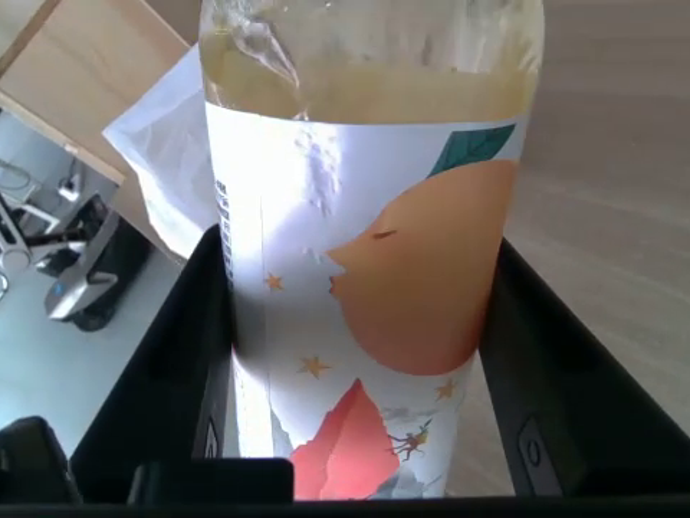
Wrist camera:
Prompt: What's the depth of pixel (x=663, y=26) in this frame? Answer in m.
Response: 0.451 m

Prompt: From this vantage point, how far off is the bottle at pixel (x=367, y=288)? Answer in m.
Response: 0.084 m

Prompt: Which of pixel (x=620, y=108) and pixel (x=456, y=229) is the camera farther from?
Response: pixel (x=620, y=108)

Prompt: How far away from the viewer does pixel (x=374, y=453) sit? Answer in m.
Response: 0.106 m

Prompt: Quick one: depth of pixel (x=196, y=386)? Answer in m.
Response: 0.076 m

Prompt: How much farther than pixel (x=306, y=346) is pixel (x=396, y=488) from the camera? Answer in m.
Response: 0.024 m

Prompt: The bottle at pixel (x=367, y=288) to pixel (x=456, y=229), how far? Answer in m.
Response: 0.018 m

